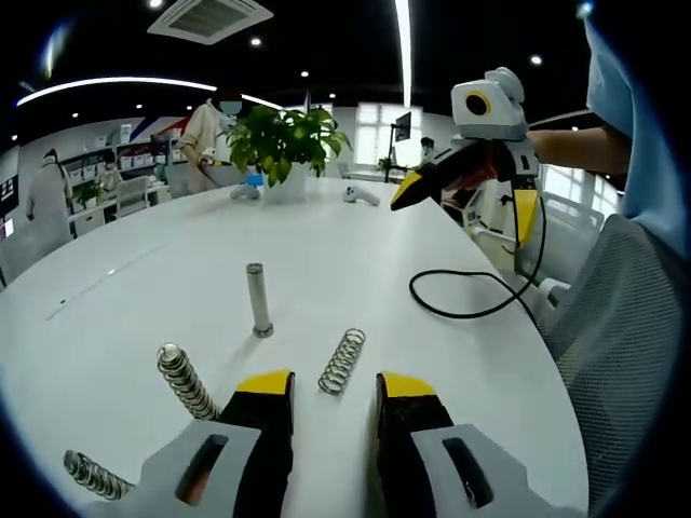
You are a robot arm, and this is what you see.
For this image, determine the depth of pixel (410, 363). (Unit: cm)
14.9
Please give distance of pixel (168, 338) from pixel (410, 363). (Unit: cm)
19.4
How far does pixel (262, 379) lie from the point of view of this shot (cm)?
9.6
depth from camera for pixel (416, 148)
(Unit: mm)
4623
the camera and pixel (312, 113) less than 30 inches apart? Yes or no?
Yes
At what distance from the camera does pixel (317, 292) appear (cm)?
22.9
